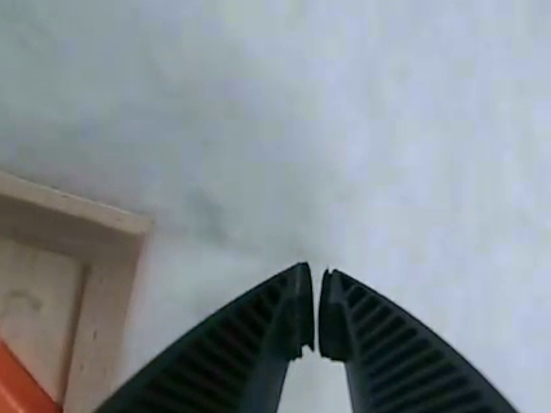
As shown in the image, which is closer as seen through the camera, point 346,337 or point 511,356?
point 346,337

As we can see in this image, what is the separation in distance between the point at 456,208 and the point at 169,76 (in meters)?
0.07

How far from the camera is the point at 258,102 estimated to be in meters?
0.12

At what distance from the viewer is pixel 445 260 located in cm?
13.0

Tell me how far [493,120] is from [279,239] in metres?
0.05

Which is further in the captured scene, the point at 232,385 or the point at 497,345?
the point at 497,345

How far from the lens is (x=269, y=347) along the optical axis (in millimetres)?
104

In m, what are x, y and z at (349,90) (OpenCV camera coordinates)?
(0.015, -0.024, 0.118)

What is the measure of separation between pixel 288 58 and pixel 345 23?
0.01 metres

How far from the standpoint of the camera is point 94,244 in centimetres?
12.7

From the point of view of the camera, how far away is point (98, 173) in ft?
0.42

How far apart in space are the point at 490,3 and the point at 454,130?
0.085 feet

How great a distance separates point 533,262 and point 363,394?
0.06 metres

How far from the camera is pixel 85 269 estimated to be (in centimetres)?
13.7

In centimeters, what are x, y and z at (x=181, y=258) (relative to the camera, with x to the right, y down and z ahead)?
(-2.1, 1.2, 13.6)

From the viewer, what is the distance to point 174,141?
12.5cm

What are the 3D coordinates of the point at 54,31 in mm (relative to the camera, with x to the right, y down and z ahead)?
(-42, -34, 118)

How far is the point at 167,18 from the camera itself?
11.6 cm

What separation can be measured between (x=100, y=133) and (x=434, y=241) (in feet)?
0.25

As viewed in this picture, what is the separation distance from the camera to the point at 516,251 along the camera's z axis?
5.03 inches
